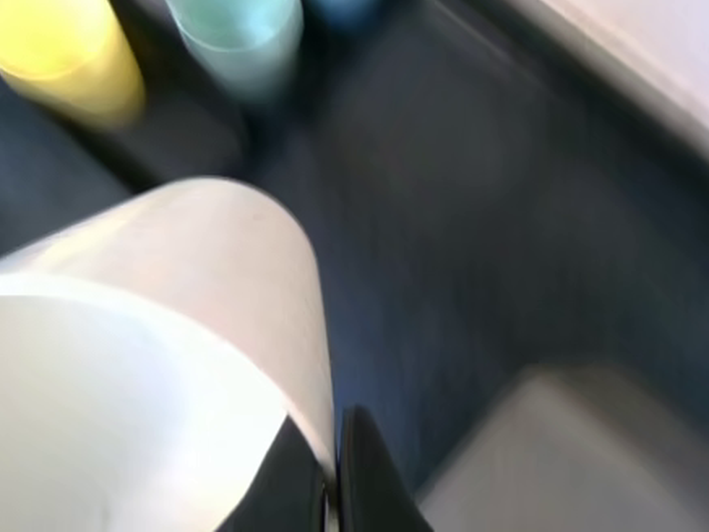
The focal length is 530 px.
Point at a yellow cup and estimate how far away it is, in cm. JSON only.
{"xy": [47, 31], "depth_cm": 30.9}
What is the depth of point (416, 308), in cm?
36.5
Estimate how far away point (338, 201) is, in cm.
37.2
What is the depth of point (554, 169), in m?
0.376
